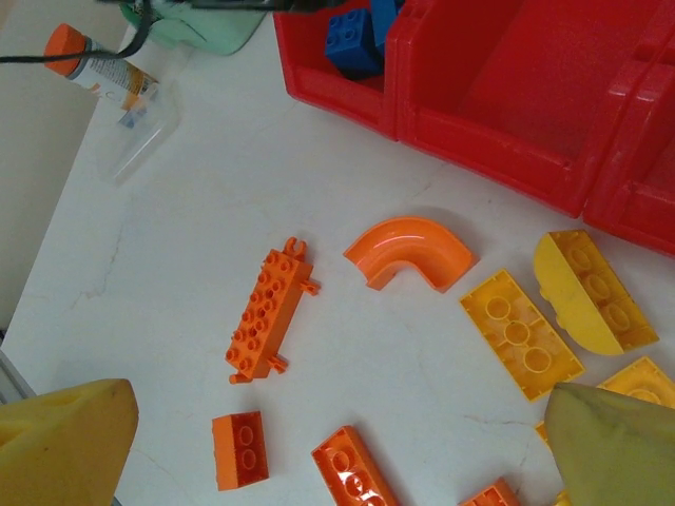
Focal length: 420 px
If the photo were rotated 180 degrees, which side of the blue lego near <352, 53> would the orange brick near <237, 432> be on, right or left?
right

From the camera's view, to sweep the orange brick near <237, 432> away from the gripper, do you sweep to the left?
yes

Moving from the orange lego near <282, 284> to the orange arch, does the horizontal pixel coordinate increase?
yes

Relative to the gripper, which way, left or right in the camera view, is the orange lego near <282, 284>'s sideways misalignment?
left

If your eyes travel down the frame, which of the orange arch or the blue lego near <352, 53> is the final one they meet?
the orange arch

